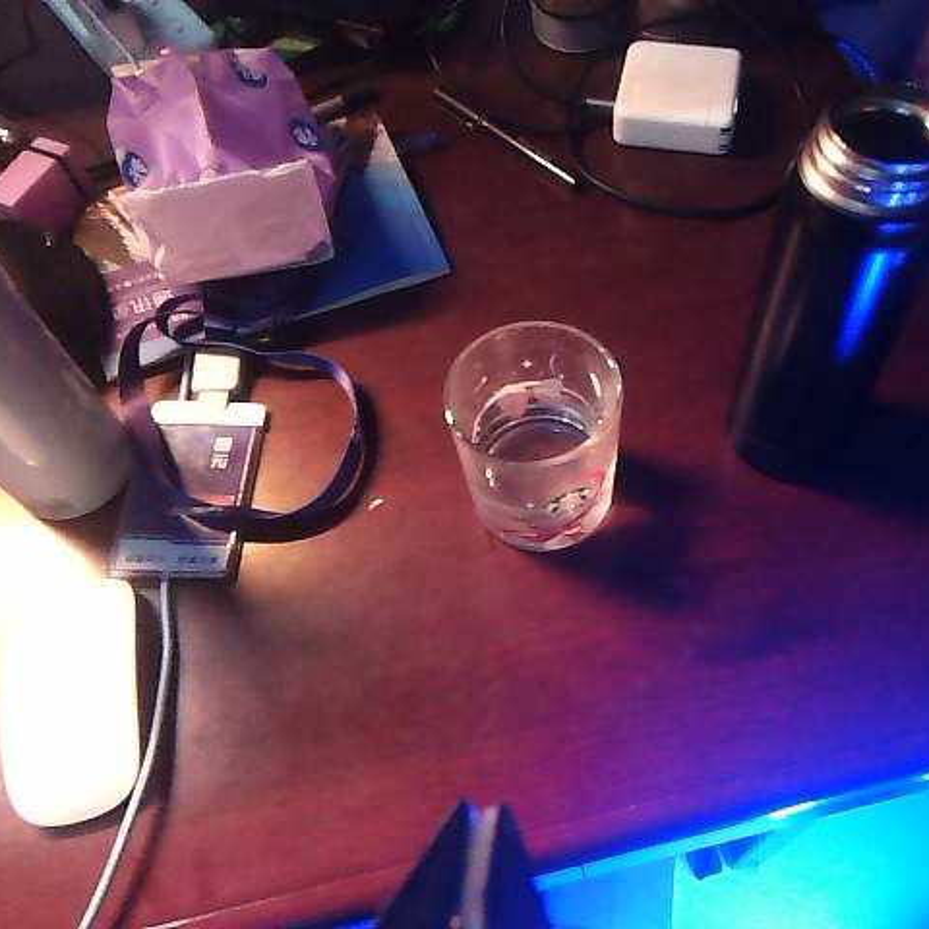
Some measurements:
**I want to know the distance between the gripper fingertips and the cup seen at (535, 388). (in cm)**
Looks like 34.0 cm.

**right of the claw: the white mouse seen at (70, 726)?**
No.

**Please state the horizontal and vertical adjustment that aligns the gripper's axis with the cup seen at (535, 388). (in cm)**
The alignment correction needed for the cup seen at (535, 388) in the gripper's frame is 0.9 cm to the left and 9.4 cm down.

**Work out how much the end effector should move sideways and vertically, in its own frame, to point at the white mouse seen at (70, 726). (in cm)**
You'd move 21.4 cm to the left and 21.4 cm down.

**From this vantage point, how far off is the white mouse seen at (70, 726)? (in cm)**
39.5 cm, roughly.

